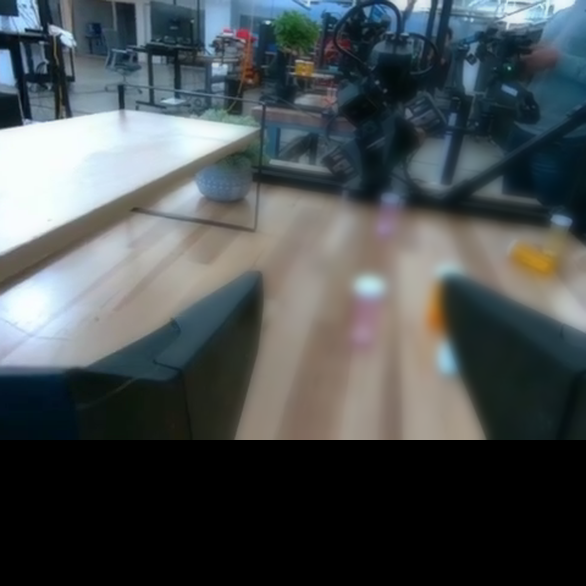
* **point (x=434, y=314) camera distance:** 15.4 inches.
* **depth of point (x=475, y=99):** 22.1 inches.
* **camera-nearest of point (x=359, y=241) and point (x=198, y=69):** Point (x=359, y=241).
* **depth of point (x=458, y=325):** 3.6 inches.
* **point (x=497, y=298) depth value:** 3.3 inches.
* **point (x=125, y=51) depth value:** 175.4 inches.
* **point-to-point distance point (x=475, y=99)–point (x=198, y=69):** 174.3 inches.
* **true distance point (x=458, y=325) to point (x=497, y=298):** 0.5 inches.
